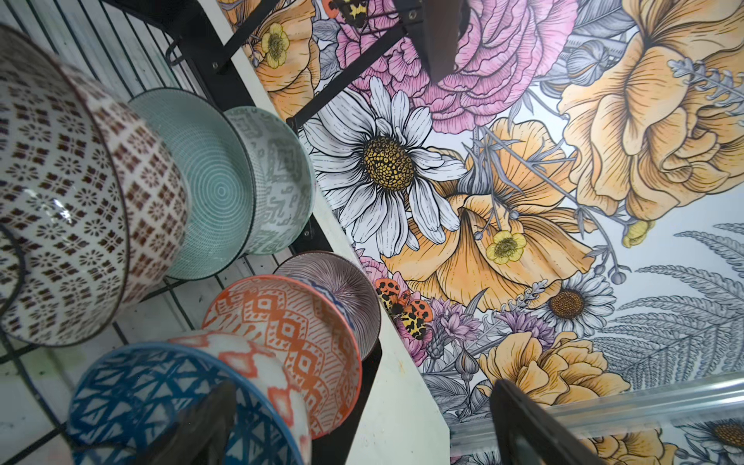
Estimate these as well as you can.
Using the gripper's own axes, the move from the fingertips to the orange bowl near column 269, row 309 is 77 mm left, 54 mm down and 111 mm forward.
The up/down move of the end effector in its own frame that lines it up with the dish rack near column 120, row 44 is 137 mm up.
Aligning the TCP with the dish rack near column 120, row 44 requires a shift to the left.
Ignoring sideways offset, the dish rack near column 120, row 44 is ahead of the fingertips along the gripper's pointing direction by 243 mm.
